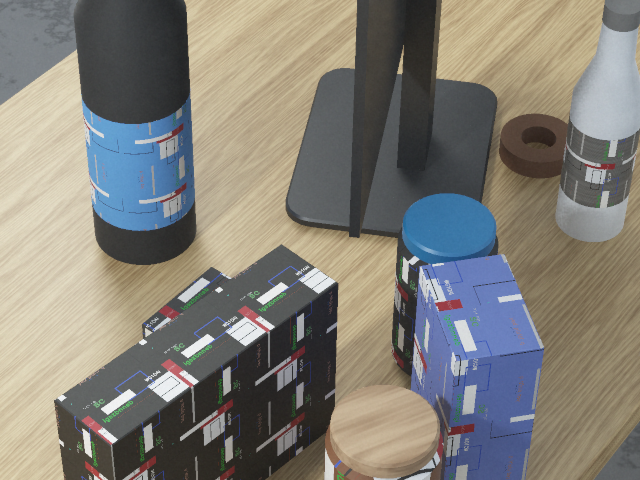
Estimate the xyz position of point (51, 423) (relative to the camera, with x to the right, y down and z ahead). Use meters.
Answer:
(-0.209, 0.143, 1.396)

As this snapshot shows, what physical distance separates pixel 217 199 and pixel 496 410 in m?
0.407

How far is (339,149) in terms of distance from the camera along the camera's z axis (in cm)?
162.6

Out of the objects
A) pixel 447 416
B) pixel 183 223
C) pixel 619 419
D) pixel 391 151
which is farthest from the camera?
pixel 391 151

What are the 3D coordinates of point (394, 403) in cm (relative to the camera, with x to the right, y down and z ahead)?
(5.2, 11.3, 124.4)

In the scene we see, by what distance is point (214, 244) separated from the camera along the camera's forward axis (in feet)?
5.074

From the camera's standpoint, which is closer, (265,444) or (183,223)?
(265,444)

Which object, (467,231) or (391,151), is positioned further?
(391,151)

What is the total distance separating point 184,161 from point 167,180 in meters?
0.021

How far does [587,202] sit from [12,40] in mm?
1654

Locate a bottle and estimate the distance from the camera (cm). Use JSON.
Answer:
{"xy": [603, 132], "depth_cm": 147.2}

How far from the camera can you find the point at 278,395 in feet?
4.290

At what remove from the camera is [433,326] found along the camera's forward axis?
4.227ft

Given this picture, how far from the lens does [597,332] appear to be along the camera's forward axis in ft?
4.843

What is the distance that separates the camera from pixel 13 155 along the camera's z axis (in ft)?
5.343

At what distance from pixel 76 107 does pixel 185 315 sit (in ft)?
1.548

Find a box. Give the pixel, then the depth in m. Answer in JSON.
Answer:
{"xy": [213, 384], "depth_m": 1.232}

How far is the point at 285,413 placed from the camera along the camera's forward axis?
1.329 metres

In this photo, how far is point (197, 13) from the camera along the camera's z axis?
5.875 feet
